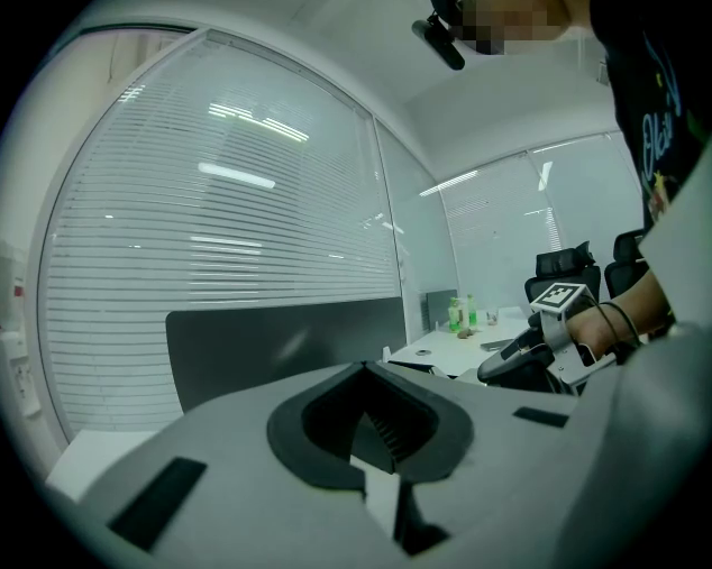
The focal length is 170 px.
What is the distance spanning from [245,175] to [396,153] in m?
1.25

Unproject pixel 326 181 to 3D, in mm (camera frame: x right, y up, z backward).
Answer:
(-118, 404, -595)

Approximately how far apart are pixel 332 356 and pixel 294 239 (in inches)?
14.41

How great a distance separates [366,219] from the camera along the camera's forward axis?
0.73 m

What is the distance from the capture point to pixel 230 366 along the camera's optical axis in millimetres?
294

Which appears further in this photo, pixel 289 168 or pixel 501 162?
pixel 501 162

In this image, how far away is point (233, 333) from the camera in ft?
1.02

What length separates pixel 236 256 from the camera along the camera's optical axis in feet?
1.19

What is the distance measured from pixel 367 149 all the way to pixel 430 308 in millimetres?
1050

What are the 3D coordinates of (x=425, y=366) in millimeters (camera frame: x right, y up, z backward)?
(167, -202, -374)

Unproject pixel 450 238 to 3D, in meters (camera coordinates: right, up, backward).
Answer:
(1.124, 0.545, -1.807)

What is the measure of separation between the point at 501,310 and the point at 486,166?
65.23 inches

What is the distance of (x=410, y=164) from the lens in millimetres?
1306

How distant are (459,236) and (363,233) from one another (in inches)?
63.13

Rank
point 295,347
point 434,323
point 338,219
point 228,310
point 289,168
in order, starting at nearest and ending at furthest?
point 228,310 < point 295,347 < point 289,168 < point 338,219 < point 434,323

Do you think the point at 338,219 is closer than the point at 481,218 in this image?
Yes

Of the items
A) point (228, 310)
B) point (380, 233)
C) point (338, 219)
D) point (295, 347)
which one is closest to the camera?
point (228, 310)

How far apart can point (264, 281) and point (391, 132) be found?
1608mm

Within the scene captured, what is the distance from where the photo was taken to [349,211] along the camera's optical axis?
664mm

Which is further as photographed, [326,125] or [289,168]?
[326,125]

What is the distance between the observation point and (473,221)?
1623mm

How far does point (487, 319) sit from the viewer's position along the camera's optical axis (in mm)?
906

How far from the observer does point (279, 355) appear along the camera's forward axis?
1.224 feet
